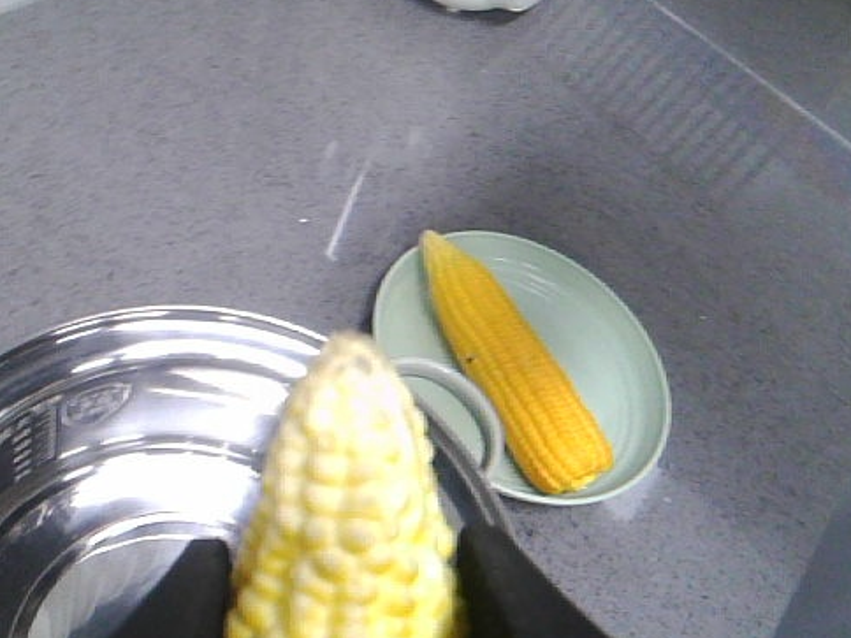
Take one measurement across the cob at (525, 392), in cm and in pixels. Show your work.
Actual size ≈ 18.0 cm
Edge pixels: (429, 231), (583, 487)
Size in pixels = √((583 - 429)² + (487 - 231)²) = 299 px
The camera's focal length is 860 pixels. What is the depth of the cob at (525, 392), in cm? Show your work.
Distance = focal length × actual size / size in pixels = 860 × 18.0 / 299 = 51.8 cm
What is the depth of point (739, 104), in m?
0.801
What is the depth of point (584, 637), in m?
0.084
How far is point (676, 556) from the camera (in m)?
0.506
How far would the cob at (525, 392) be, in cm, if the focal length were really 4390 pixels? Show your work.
Distance = focal length × actual size / size in pixels = 4390 × 18.0 / 299 = 264.3 cm
